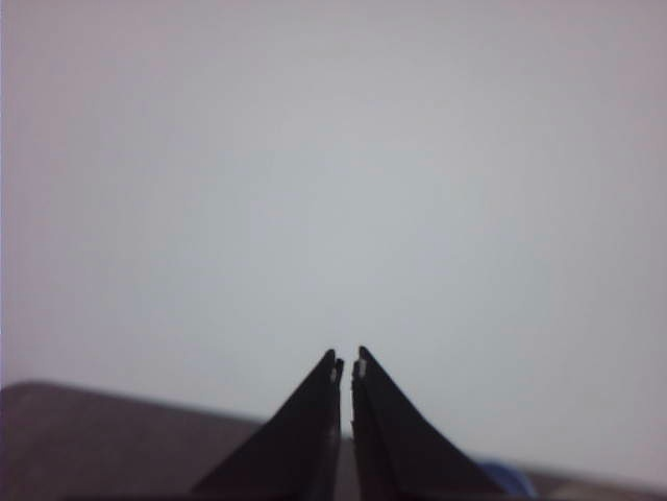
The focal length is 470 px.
Say which is more distant from the camera: the spot at pixel (75, 427) or the spot at pixel (118, 395).
=> the spot at pixel (118, 395)
What's the camera's distance to the spot at pixel (389, 94)?
=> 70.7 centimeters
How far would I have to move to get from the spot at pixel (647, 27) to the spot at pixel (389, 94) in a straight line?
=> 38.9 centimeters
How far does the spot at pixel (647, 27) lie from the point of view of this shot?
=> 69.3 centimeters
How far off is the spot at pixel (496, 96) from whoever took this picture?
=> 70.8 centimeters
Distance between the spot at pixel (165, 97) and the spot at pixel (118, 395) please
=> 48.8 centimeters
what depth is the spot at pixel (165, 97) at
=> 69.6 centimeters
